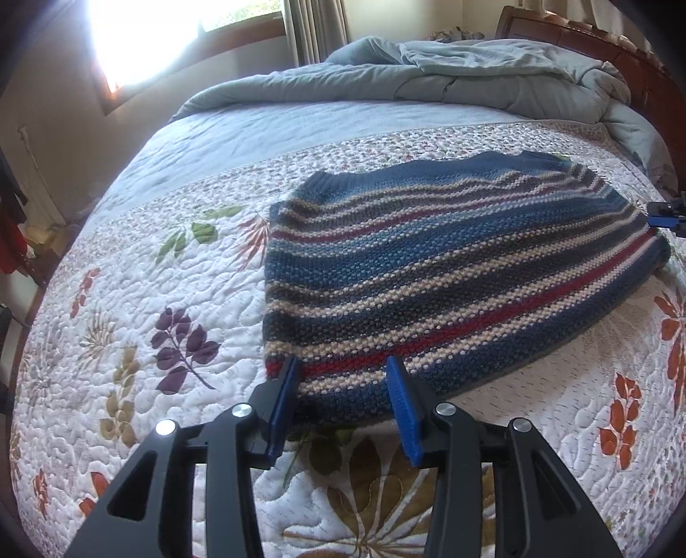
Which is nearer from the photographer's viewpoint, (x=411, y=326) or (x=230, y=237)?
(x=411, y=326)

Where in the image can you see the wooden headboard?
[600,38]

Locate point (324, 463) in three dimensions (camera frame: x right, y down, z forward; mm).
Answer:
(-11, 102, 134)

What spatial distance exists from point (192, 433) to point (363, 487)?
106mm

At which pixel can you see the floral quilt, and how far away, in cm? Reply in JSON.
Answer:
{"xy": [142, 300], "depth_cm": 22.6}

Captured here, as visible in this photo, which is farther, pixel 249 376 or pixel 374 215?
pixel 374 215

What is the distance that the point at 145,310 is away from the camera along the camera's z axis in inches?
8.57

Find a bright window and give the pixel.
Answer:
[171,38]

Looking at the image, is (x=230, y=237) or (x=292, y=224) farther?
(x=230, y=237)

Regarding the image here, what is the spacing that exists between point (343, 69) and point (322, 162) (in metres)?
0.582

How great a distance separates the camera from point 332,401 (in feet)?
0.422

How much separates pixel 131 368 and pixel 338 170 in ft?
1.171

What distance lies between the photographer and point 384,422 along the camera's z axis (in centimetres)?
14.6

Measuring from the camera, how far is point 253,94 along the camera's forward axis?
753 mm

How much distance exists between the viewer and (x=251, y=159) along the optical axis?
0.464 metres

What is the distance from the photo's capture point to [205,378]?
0.169 meters

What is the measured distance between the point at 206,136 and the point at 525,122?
2.991ft

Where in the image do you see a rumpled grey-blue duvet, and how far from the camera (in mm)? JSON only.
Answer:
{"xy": [428, 72], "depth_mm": 533}

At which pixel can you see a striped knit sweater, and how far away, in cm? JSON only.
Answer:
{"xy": [441, 274], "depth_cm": 16.2}

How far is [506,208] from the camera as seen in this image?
0.604 feet

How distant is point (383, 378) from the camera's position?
0.441ft

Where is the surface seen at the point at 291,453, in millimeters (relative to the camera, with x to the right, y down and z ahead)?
(-31, 98, 138)
